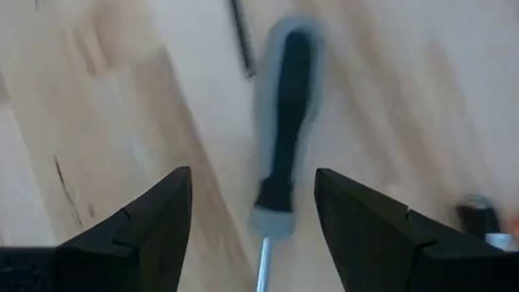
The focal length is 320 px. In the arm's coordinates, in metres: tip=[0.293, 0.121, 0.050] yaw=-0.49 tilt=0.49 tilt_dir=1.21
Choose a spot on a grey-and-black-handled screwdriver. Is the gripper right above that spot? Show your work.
Grey-and-black-handled screwdriver: pixel (281, 127)
Going straight down, the gripper lands at: (254, 177)
Error right in the image ≈ 0.012 m
Error up in the image ≈ 0.024 m
Image right, in the arm's axes = (cos(yaw), sin(yaw)) = (cos(-0.49), sin(-0.49)) = (0.882, -0.471)
Image up, in the arm's axes = (-sin(yaw), cos(yaw)) = (0.471, 0.882)
Move = error right * image right + error up * image up = 0.012 * (0.882, -0.471) + 0.024 * (0.471, 0.882) = (0.022, 0.016) m
New position = tip + move = (0.293, 0.121) + (0.022, 0.016) = (0.315, 0.137) m
Length of the move = sqrt(0.022^2 + 0.016^2) = 0.027 m
Lined up (within 0.02 m)? 0.027 >= 0.02, so no
